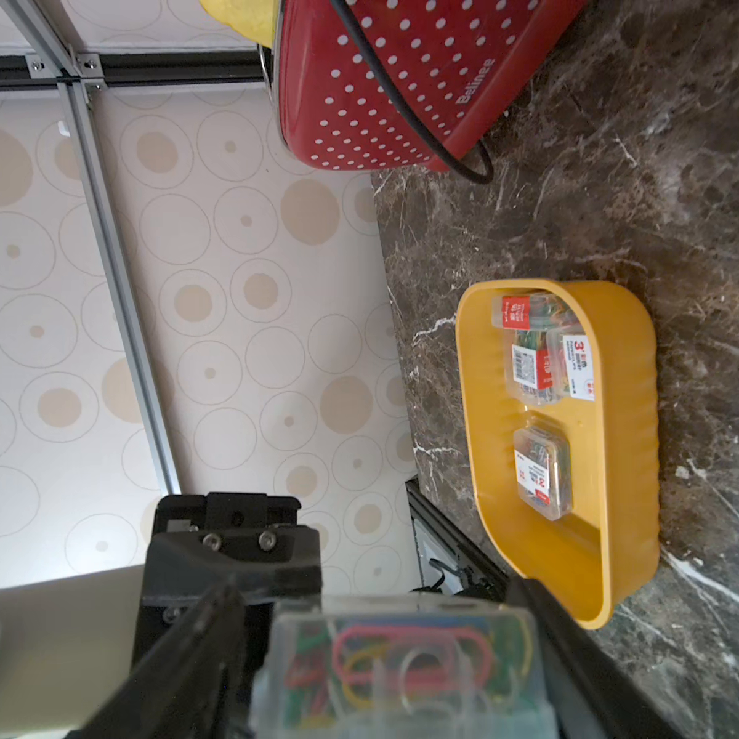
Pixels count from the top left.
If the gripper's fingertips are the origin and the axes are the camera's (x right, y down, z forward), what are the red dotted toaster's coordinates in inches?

(2.3, -9.8, 7.2)

